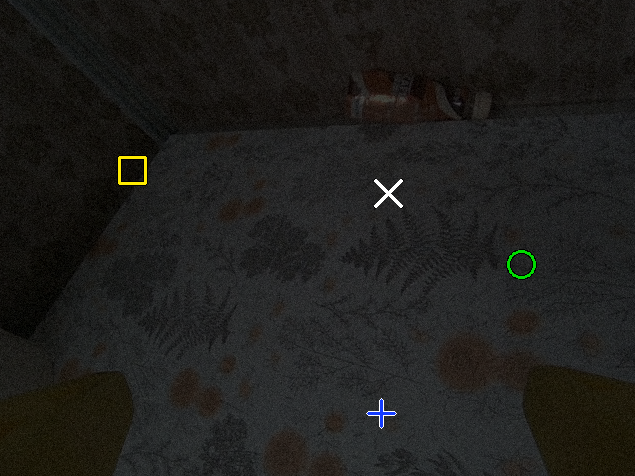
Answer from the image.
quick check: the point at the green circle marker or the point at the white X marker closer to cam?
The point at the green circle marker.
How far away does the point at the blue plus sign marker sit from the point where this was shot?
32 centimetres.
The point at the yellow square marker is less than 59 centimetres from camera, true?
No.
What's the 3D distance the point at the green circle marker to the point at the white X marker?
16 centimetres.
